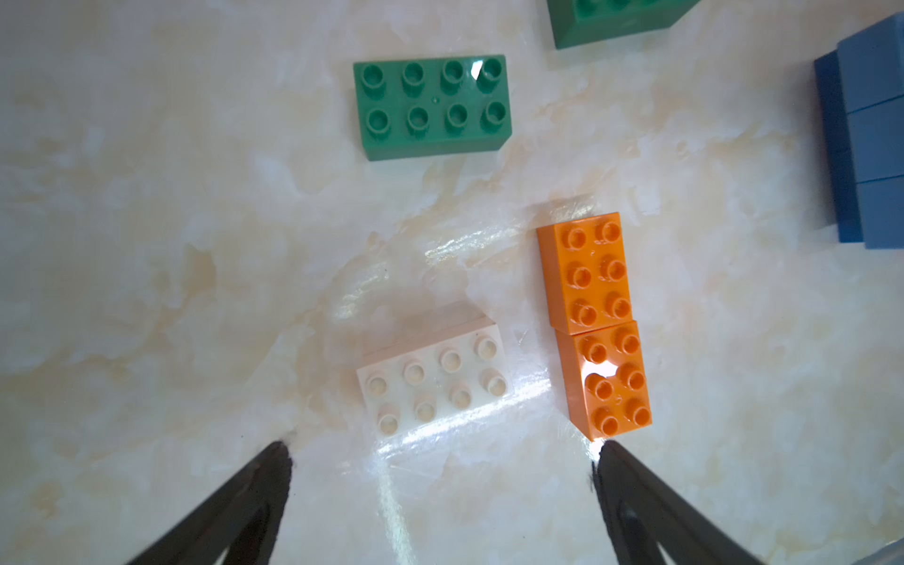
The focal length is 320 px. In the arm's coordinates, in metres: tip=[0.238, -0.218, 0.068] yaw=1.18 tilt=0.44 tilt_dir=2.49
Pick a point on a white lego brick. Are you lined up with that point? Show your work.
White lego brick: pixel (440, 375)
Where the gripper would land: (435, 393)
Error right in the picture: about 0.003 m
Error up in the picture: about 0.007 m
Picture right, in the arm's axes = (cos(yaw), sin(yaw)) = (cos(1.18), sin(1.18)) = (0.381, 0.925)
Picture up, in the arm's axes = (-sin(yaw), cos(yaw)) = (-0.925, 0.381)
Move = error right * picture right + error up * picture up = 0.003 * (0.381, 0.925) + 0.007 * (-0.925, 0.381) = (-0.005, 0.005) m
Target = tip + move = (0.238, -0.218) + (-0.005, 0.005) = (0.233, -0.213) m
Distance to move = sqrt((-0.005)^2 + 0.005^2) = 0.007 m
Lined up (within 0.02 m)? 0.007 < 0.02, so yes
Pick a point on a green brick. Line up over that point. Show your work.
Green brick: pixel (428, 110)
Where the gripper would land: (435, 393)
Error right in the picture: about -0.003 m
Error up in the picture: about 0.111 m
Picture right, in the arm's axes = (cos(yaw), sin(yaw)) = (cos(1.18), sin(1.18)) = (0.381, 0.925)
Picture up, in the arm's axes = (-sin(yaw), cos(yaw)) = (-0.925, 0.381)
Move = error right * picture right + error up * picture up = -0.003 * (0.381, 0.925) + 0.111 * (-0.925, 0.381) = (-0.104, 0.040) m
Target = tip + move = (0.238, -0.218) + (-0.104, 0.040) = (0.134, -0.178) m
Distance to move = sqrt((-0.104)^2 + 0.040^2) = 0.111 m
Lined up already (within 0.02 m)? 0.111 >= 0.02, so no
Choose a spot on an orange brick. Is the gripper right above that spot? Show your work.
Orange brick: pixel (601, 356)
Where the gripper would land: (435, 393)
Error right in the picture: about 0.077 m
Error up in the picture: about 0.013 m
Picture right, in the arm's axes = (cos(yaw), sin(yaw)) = (cos(1.18), sin(1.18)) = (0.381, 0.925)
Picture up, in the arm's axes = (-sin(yaw), cos(yaw)) = (-0.925, 0.381)
Move = error right * picture right + error up * picture up = 0.077 * (0.381, 0.925) + 0.013 * (-0.925, 0.381) = (0.017, 0.076) m
Target = tip + move = (0.238, -0.218) + (0.017, 0.076) = (0.255, -0.142) m
Distance to move = sqrt(0.017^2 + 0.076^2) = 0.078 m
Lined up (within 0.02 m)? 0.078 >= 0.02, so no
